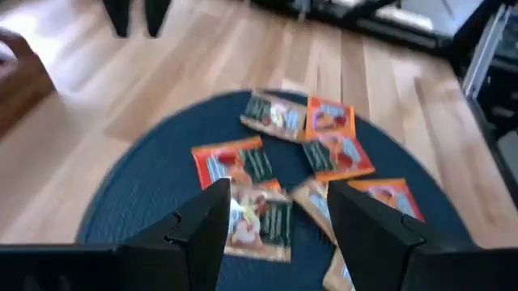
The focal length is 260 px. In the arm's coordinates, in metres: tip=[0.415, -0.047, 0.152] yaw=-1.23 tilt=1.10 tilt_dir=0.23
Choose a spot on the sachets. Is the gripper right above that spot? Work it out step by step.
Sachets: at (256, 163)
Going straight down, the gripper lands at: (238, 284)
Offset right in the image ~ 0.011 m
Offset up in the image ~ 0.115 m
Image right, in the arm's axes = (cos(yaw), sin(yaw)) = (cos(-1.23), sin(-1.23)) = (0.334, -0.942)
Image up, in the arm's axes = (-sin(yaw), cos(yaw)) = (0.942, 0.334)
Move = offset right * image right + offset up * image up = 0.011 * (0.334, -0.942) + 0.115 * (0.942, 0.334) = (0.112, 0.028) m
Goal = tip + move = (0.415, -0.047) + (0.112, 0.028) = (0.527, -0.019) m
Distance to move = sqrt(0.112**2 + 0.028**2) = 0.115 m
Lined up (within 0.02 m)? 0.115 >= 0.02, so no
